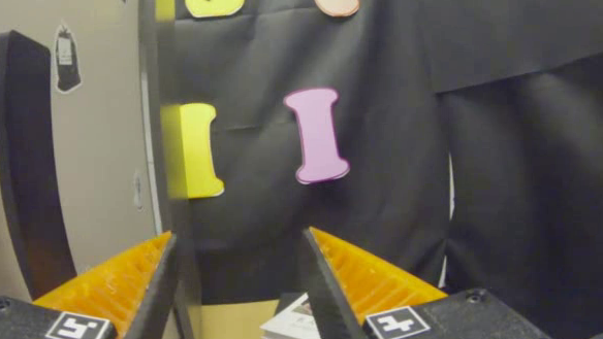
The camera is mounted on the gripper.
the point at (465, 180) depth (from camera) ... 0.93 metres
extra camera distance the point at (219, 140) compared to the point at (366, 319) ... 0.80 metres
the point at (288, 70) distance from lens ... 0.90 metres
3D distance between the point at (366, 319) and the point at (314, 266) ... 0.05 metres
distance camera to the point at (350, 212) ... 0.96 metres
